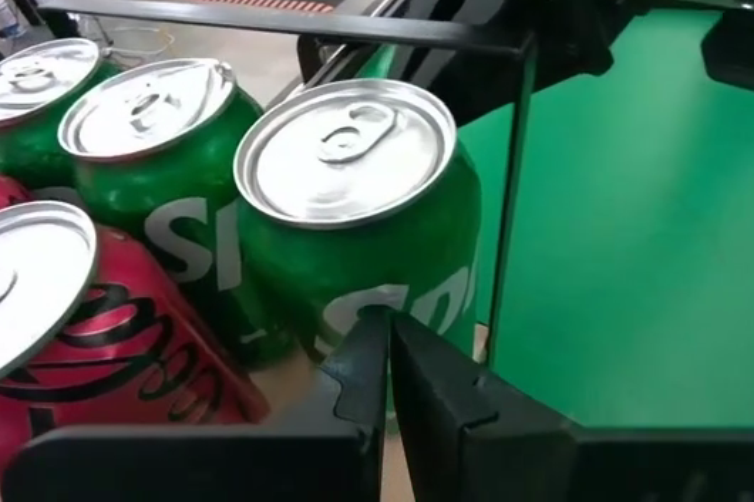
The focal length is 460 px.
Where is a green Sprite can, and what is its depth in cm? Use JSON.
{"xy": [359, 182], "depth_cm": 10.1}
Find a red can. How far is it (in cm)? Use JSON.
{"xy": [49, 337], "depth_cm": 9.1}
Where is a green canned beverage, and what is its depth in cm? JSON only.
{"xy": [152, 130], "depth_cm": 12.9}
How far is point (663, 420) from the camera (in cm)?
21.1
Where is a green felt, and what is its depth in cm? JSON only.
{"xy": [649, 332], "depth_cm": 23.7}
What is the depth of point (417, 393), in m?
0.08
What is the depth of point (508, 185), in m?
0.14
